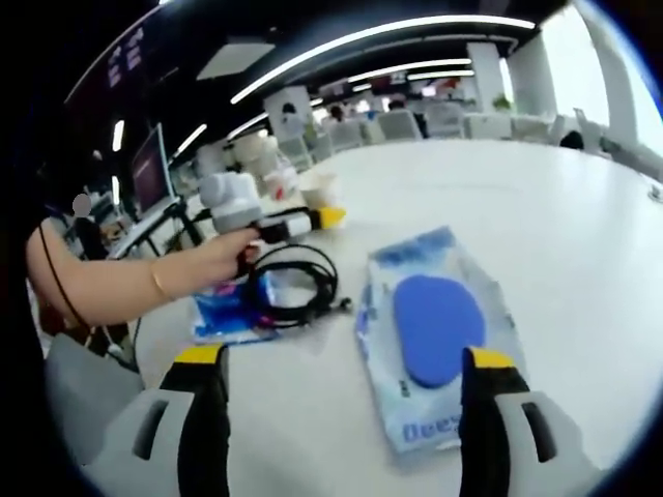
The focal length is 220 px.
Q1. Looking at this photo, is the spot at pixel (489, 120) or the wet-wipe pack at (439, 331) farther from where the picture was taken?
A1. Farther: the spot at pixel (489, 120)

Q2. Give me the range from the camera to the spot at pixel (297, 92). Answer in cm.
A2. Its depth is about 424.0 centimeters.

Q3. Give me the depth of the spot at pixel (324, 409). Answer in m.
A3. Maybe 0.136 meters.

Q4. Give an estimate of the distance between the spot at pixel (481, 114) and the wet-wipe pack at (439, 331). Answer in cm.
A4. About 322.1 centimeters.

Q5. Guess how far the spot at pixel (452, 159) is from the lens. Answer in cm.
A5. Depth: 53.3 centimeters.

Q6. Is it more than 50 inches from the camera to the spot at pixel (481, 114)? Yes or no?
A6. Yes

